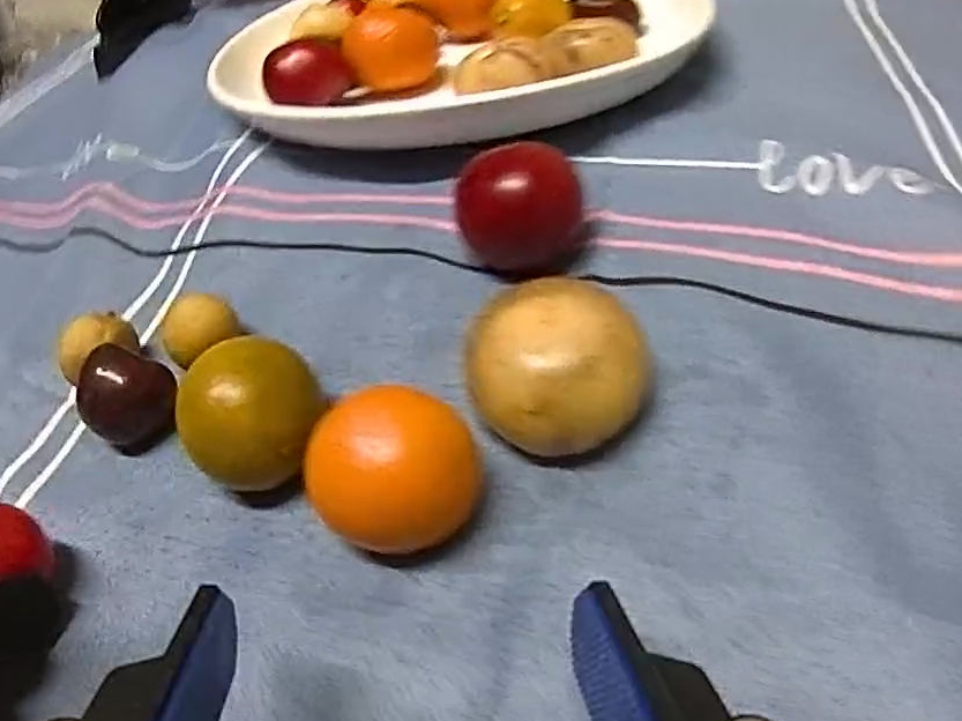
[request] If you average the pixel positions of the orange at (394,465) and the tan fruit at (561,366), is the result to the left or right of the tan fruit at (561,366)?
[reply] left
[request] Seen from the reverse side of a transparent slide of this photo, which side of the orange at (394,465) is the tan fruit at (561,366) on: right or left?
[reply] left
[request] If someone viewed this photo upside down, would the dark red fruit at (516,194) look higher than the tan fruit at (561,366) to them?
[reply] no
